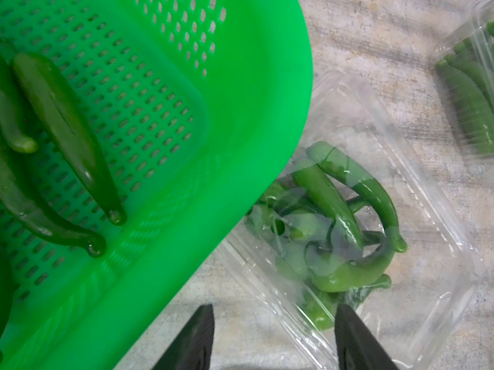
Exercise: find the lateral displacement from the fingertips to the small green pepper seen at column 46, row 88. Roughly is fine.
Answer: left: 0.12 metres
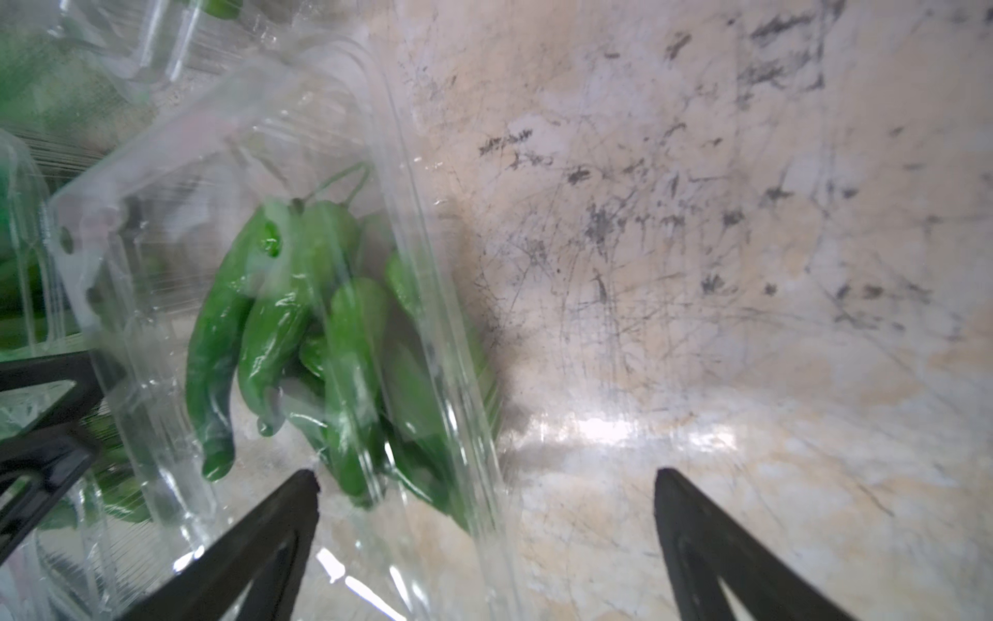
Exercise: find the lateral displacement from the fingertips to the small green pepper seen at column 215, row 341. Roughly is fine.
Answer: left: 0.10 metres
